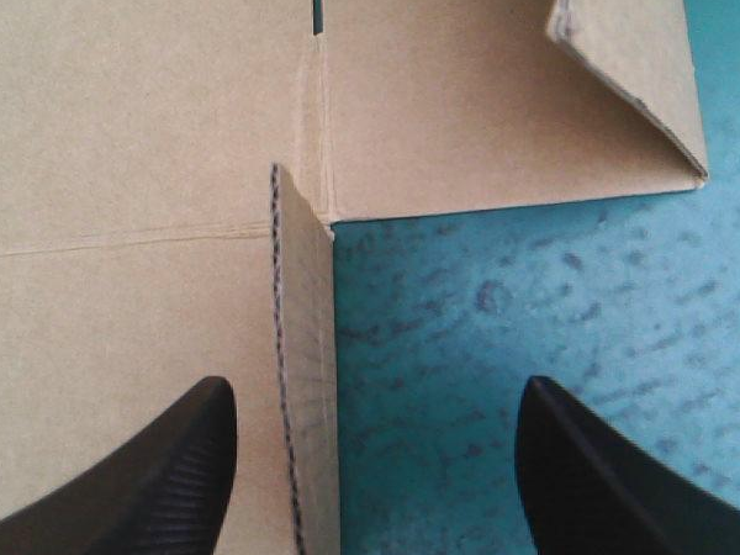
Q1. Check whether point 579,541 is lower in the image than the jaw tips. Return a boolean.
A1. True

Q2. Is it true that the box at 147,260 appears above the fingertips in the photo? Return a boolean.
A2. True

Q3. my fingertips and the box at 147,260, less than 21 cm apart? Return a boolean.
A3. True

